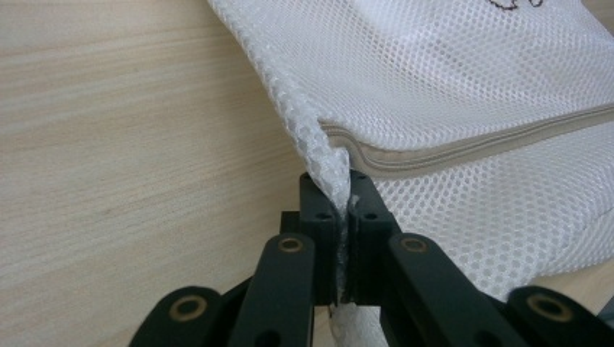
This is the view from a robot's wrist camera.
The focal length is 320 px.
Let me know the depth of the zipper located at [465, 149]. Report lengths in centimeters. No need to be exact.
17 cm
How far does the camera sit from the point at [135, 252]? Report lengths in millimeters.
116 mm
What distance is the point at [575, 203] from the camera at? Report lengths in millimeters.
162 mm
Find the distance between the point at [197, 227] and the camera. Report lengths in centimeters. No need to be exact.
13 cm
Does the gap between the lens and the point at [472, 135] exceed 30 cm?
no
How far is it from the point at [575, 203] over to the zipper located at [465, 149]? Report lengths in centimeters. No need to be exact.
6 cm
